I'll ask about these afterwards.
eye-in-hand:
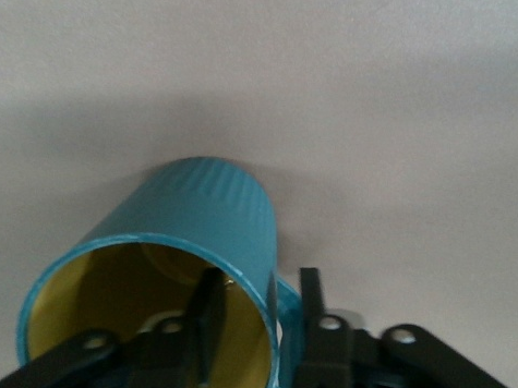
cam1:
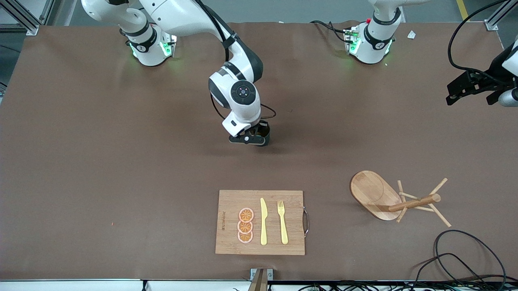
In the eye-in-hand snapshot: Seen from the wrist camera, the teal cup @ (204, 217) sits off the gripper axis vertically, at 33 mm up.
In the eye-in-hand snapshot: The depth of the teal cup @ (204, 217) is 149 mm.
